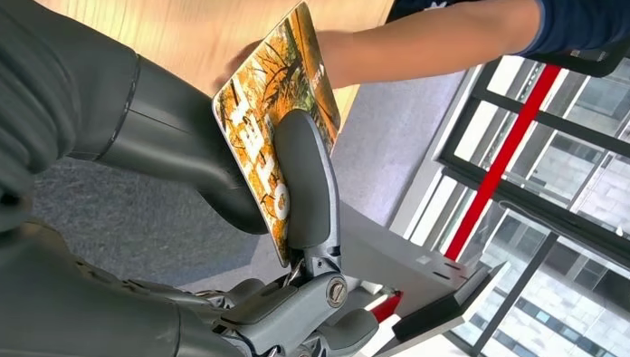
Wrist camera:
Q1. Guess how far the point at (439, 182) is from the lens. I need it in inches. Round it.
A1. approximately 147 in

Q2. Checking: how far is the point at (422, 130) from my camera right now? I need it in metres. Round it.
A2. approximately 3.19 m

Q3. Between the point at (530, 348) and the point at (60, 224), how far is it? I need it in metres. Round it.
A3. approximately 3.80 m

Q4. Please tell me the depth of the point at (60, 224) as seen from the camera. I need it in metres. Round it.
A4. approximately 1.17 m

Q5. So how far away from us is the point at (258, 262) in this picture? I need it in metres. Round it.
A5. approximately 2.19 m

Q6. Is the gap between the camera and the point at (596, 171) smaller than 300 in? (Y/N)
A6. Y

